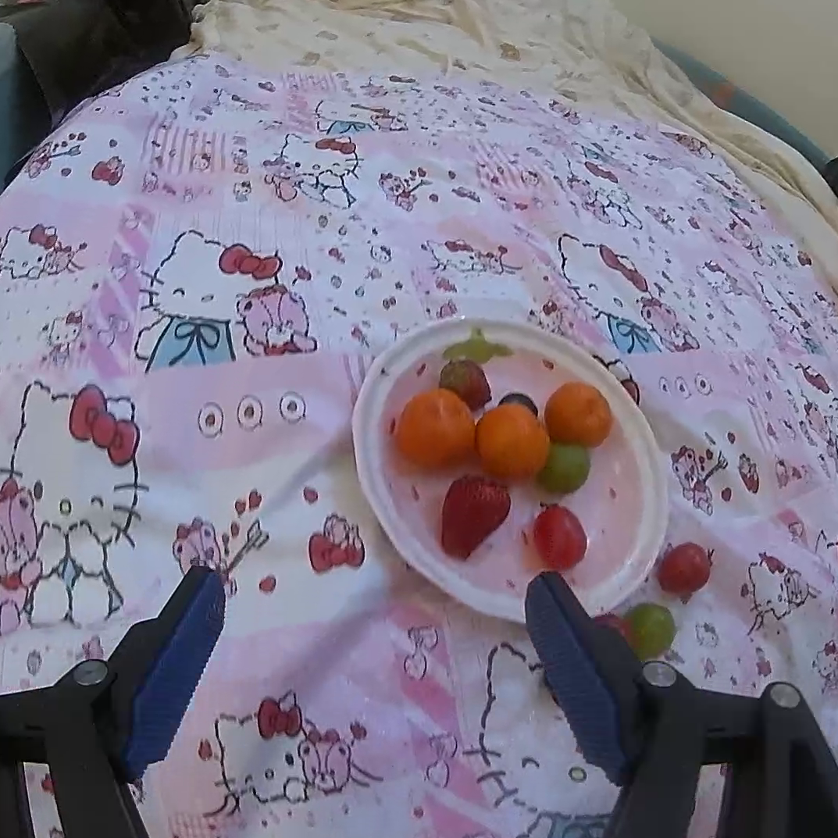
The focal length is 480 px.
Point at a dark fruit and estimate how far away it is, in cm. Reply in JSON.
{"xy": [476, 503], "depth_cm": 23.5}
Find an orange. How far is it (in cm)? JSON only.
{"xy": [433, 433], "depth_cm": 24.7}
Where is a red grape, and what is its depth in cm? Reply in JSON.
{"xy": [684, 570], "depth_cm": 23.6}
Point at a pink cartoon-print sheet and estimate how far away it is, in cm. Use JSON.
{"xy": [120, 401], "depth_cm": 23.1}
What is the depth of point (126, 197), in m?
0.301
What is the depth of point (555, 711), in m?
0.206
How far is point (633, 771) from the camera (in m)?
0.051
